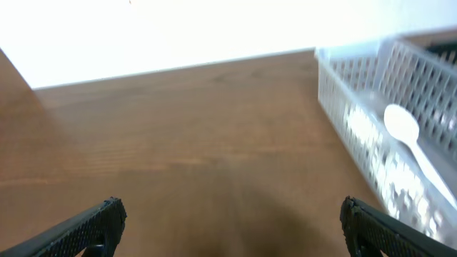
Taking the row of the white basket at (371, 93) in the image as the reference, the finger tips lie below it.
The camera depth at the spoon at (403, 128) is 0.310 meters.
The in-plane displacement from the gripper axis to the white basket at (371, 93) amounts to 0.244 meters right and 0.047 meters down.
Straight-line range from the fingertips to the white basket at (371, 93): 0.401 meters.
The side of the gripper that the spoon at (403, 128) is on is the right.
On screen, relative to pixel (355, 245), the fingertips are higher.
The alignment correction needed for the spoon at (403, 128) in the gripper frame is 0.234 meters right and 0.064 meters down.
